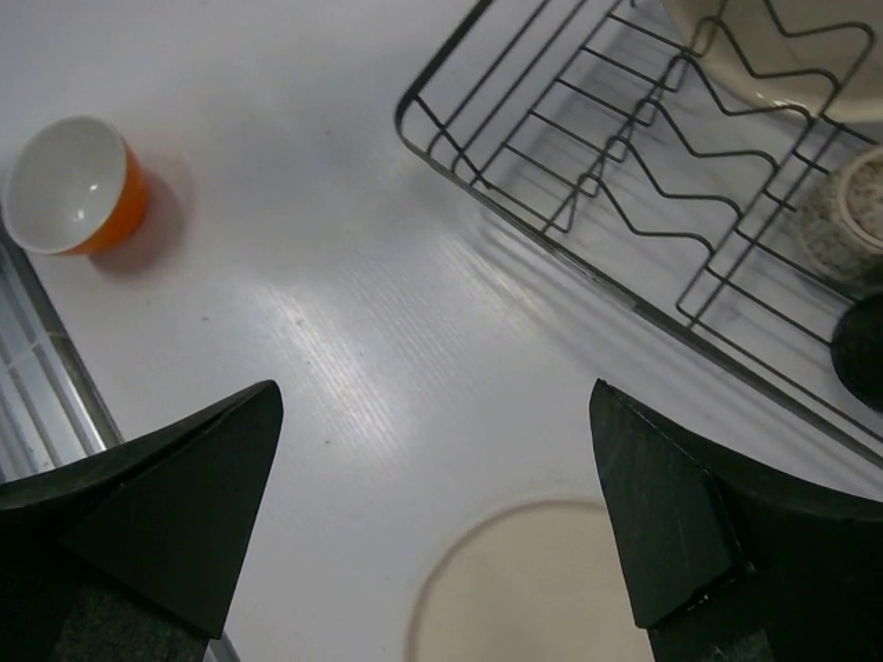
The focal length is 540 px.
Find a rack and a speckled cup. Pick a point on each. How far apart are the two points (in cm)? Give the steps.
Rack: at (660, 185), depth ~ 36.6 cm
Speckled cup: at (842, 214), depth ~ 27.9 cm
Offset in the image plane ~ 7.3 cm
Depth offset = 36.6 - 27.9 = 8.7 cm
Straight-line distance = sqrt(offset in the image plane**2 + depth offset**2) = sqrt(7.3**2 + 8.7**2) = 11.4 cm
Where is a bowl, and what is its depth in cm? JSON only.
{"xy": [75, 196], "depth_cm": 46.1}
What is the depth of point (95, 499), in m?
0.075
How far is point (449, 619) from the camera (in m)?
0.338
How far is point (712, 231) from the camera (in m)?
0.352
